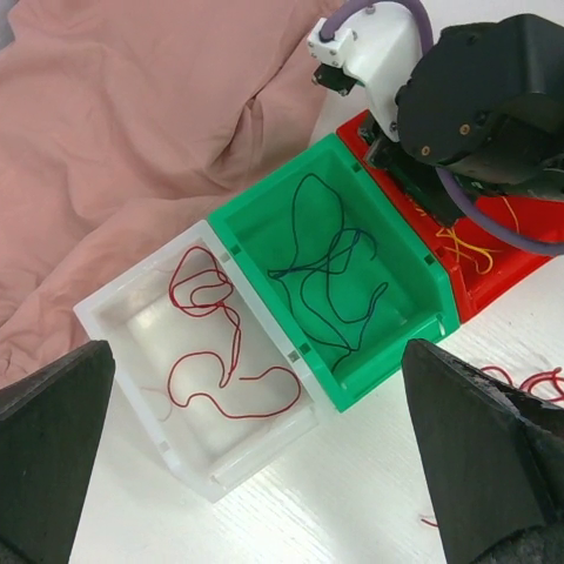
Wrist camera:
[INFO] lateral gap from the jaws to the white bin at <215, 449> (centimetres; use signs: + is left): +3.7
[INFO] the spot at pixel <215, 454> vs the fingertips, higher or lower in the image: lower
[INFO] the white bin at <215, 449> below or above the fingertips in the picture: below
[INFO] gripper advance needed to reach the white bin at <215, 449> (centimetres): 8.3
